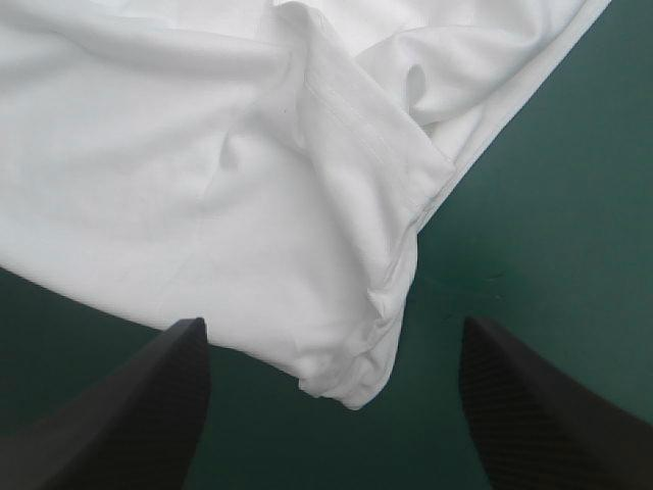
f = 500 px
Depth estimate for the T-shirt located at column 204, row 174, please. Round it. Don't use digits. Twenty-eight centimetres.
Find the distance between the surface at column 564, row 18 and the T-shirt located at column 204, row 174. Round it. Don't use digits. Twenty centimetres.
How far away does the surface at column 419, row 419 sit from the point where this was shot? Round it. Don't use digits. Twenty-six centimetres.
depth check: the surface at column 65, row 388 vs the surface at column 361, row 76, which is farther The surface at column 65, row 388.
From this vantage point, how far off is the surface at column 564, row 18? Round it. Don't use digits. Twenty-four centimetres.
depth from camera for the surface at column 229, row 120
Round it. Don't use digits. Twenty-eight centimetres.
